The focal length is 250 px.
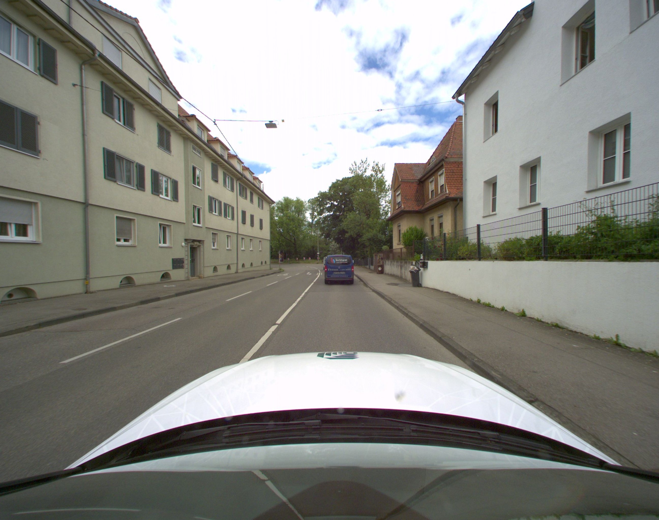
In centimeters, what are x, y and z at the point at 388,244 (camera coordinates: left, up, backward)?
(-611, 155, -2783)

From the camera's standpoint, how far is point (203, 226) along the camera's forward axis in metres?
19.2

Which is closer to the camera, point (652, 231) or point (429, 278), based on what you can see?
point (652, 231)

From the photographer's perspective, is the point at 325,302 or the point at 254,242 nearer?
the point at 325,302

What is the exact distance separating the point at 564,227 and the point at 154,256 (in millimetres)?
18234

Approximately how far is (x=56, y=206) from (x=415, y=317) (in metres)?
13.3

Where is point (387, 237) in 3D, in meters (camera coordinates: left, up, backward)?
(-6.18, 2.40, -28.29)

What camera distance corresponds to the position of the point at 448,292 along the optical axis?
9.65 metres

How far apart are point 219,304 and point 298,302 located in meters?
2.74

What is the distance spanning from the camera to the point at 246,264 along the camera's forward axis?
2952 centimetres

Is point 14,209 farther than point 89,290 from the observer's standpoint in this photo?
No

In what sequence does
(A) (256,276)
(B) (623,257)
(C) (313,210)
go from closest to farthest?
(B) (623,257) → (A) (256,276) → (C) (313,210)

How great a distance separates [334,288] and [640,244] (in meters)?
10.8

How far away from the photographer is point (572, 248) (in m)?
5.41

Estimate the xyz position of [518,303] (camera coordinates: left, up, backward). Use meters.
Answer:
(-4.51, -1.09, -6.04)

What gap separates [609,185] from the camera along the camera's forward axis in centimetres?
522

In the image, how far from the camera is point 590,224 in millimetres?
4862

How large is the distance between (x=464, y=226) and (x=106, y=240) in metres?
16.2

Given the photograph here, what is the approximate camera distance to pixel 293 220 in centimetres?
6855

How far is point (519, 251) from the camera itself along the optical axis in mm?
6761

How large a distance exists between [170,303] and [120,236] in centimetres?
606

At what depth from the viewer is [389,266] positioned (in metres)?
20.2

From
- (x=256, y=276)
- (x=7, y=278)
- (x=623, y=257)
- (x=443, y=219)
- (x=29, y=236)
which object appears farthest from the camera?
(x=256, y=276)
